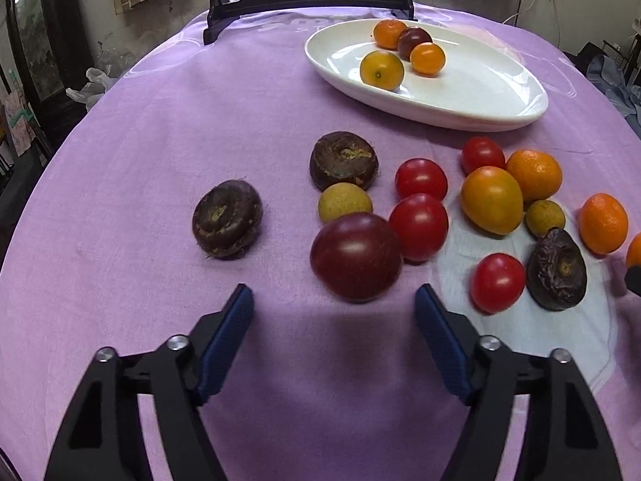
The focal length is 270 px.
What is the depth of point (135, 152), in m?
0.186
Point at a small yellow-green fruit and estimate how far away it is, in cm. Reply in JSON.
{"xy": [345, 202], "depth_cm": 13.4}
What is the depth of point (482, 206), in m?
0.131
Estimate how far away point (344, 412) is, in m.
0.096
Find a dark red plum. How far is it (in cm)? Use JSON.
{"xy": [355, 255], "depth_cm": 10.6}
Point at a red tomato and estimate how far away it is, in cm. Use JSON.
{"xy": [420, 226], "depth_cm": 12.2}
